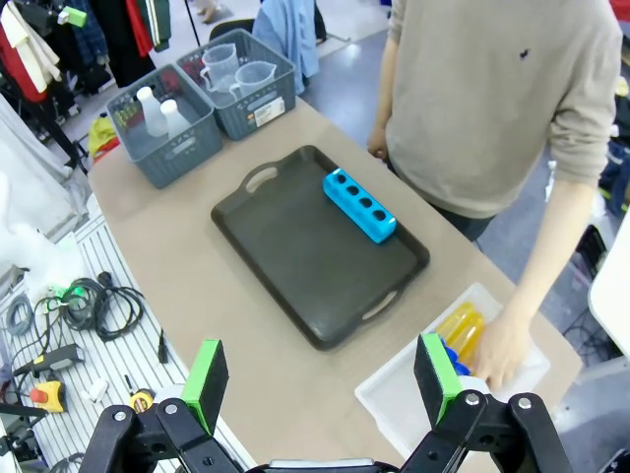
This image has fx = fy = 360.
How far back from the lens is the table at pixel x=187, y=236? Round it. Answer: ~75 cm
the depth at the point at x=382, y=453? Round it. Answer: ~54 cm
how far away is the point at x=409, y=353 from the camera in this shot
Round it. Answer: ~59 cm
